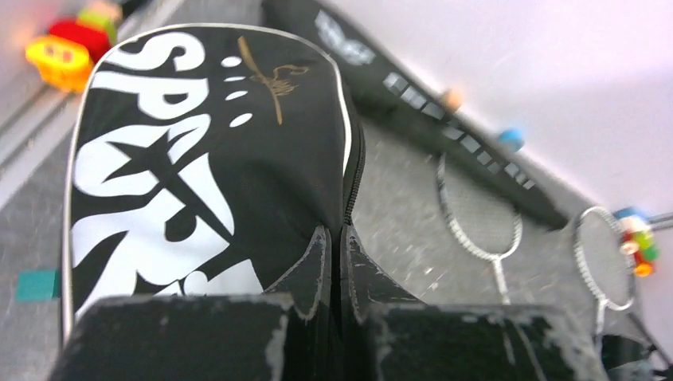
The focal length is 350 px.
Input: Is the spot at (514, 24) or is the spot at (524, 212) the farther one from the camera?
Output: the spot at (524, 212)
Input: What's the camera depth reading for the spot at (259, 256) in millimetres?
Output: 164 millimetres
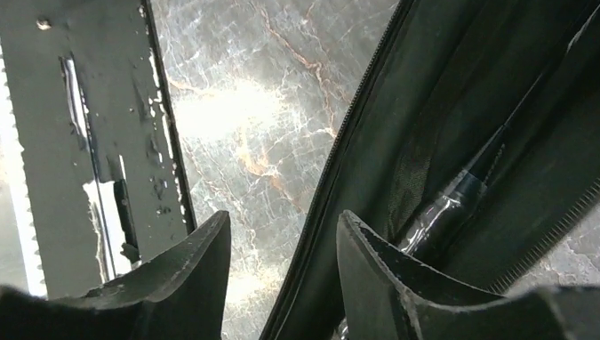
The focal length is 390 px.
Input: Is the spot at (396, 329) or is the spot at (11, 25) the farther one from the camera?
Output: the spot at (11, 25)
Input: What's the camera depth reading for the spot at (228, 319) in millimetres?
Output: 275 millimetres
